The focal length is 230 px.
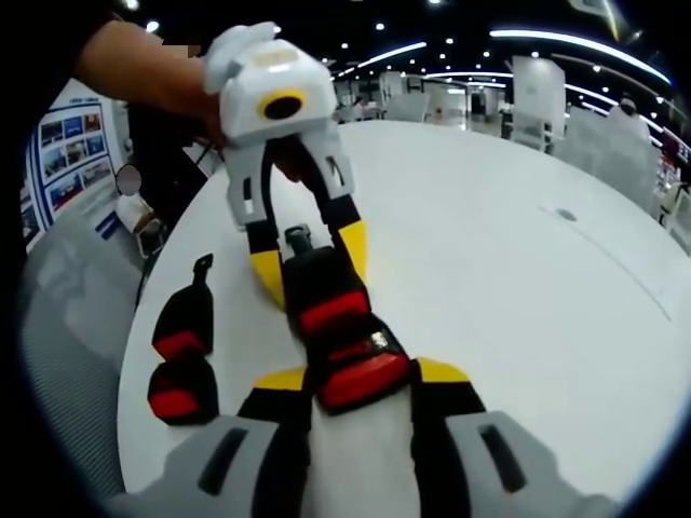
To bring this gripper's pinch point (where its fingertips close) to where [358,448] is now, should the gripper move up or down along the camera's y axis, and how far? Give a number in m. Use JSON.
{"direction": "down", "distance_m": 0.032}

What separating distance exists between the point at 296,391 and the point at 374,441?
0.05m

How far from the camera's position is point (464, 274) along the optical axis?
0.18m

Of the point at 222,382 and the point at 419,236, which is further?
the point at 419,236

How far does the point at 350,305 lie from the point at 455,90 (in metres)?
6.44

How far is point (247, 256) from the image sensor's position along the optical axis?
237 mm

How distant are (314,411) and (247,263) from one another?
171 mm

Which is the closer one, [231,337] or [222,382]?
[222,382]

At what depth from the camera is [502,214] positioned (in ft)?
0.81

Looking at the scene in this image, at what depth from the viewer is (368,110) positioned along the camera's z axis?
4353mm

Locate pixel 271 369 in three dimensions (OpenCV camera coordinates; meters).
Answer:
(-0.052, 0.068, 0.131)

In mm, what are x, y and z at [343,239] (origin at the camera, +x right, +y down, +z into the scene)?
(-6, -19, 168)

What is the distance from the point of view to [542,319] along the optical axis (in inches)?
5.01

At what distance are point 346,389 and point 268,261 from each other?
10.2 centimetres

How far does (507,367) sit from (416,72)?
260.88 inches

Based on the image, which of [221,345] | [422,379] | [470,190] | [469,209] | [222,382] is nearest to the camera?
[422,379]

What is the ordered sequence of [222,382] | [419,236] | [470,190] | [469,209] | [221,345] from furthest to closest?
[470,190] > [469,209] > [419,236] > [221,345] > [222,382]

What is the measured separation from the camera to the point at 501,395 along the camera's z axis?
0.10 metres

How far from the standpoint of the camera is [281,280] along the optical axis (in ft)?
0.52

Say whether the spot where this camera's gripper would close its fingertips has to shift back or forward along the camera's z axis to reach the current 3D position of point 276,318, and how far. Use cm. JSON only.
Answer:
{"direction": "forward", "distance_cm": 3.9}

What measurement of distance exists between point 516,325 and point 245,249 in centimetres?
28.0

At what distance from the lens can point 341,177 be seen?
6.45 inches

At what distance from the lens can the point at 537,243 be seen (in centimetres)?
19.5

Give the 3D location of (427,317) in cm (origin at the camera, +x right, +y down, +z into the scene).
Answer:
(5.2, 3.6, 15.0)

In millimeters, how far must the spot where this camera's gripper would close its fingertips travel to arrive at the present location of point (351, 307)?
38

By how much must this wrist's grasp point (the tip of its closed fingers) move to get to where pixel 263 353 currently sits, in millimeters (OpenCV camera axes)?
(-65, -1, 16)

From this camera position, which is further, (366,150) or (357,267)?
(366,150)
